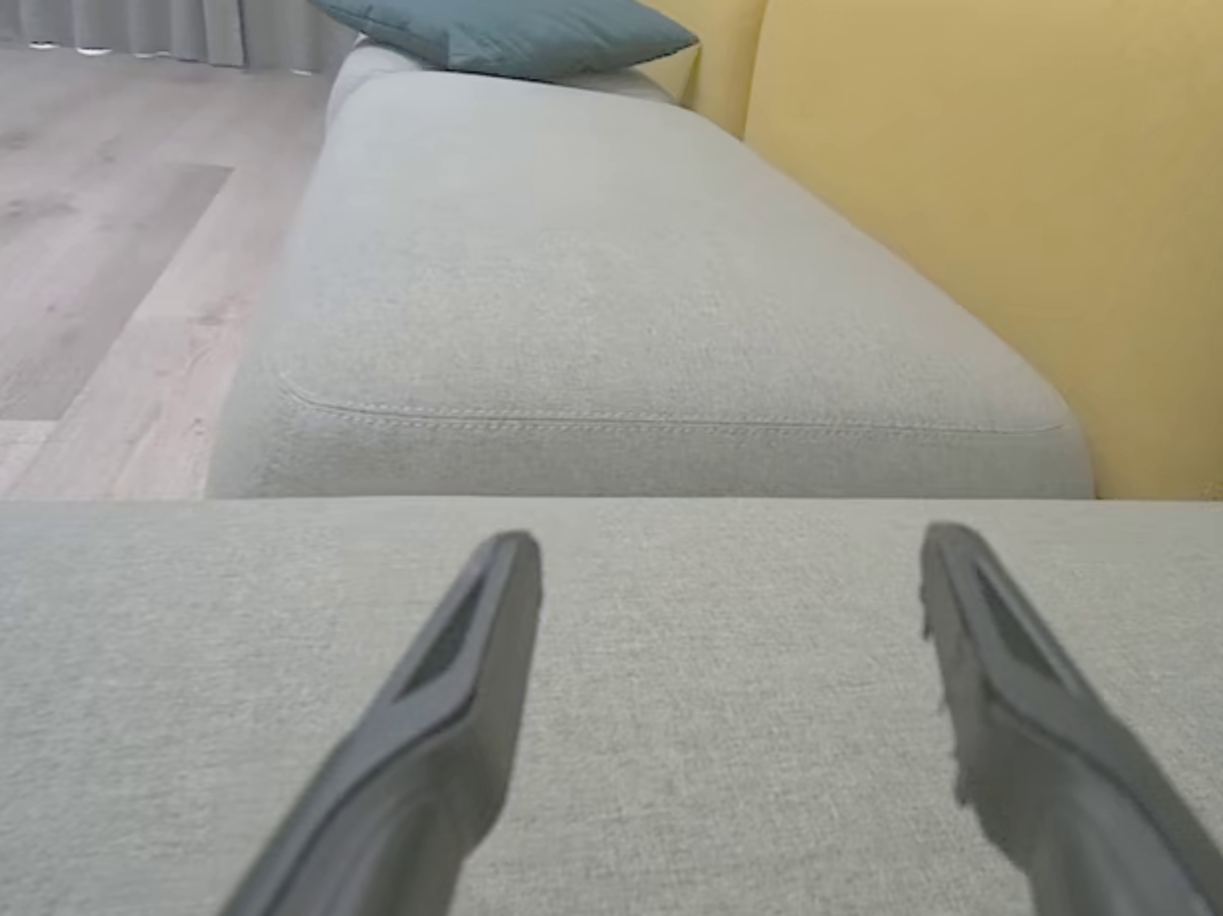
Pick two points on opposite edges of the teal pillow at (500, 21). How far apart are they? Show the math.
Real span ~ 55.7 cm
Endpoints: (337, 21), (670, 21)
Span in pixels = 670 - 337 = 333 px
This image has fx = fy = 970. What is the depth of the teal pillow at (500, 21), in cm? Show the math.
Depth = focal length * real span / span in pixels = 970 * 55.7 / 333 = 162.2 cm
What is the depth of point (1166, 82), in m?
0.673
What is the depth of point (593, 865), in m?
0.225
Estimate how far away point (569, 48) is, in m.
1.530
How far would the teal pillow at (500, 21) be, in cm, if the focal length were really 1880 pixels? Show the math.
Depth = focal length * real span / span in pixels = 1880 * 55.7 / 333 = 314.5 cm
